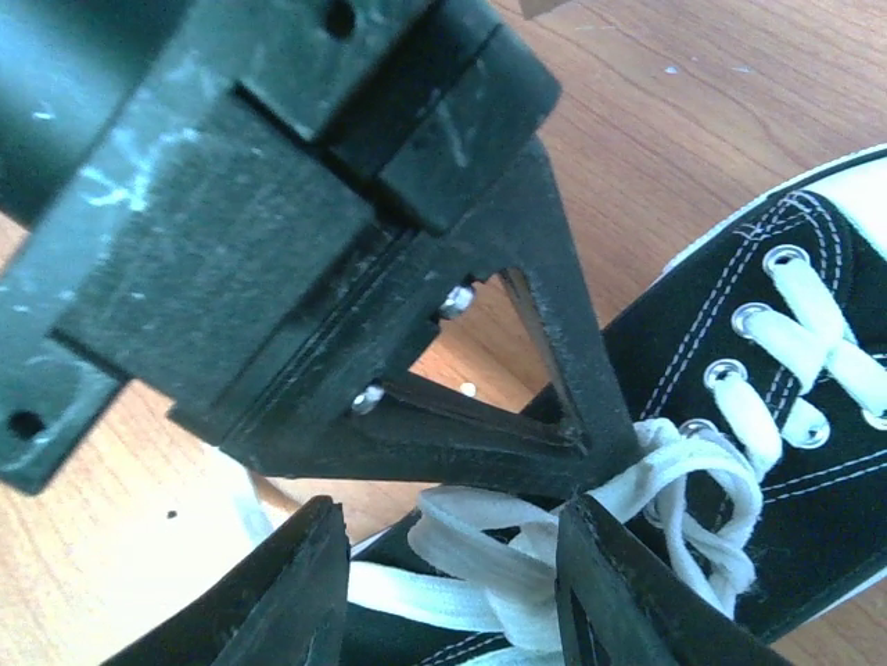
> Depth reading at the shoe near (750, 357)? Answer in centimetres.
~12.6 centimetres
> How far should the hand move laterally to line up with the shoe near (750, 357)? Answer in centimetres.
right: 7.0 centimetres
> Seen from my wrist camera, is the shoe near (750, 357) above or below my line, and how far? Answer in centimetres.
up: 1.2 centimetres
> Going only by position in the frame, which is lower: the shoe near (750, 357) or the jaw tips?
the jaw tips
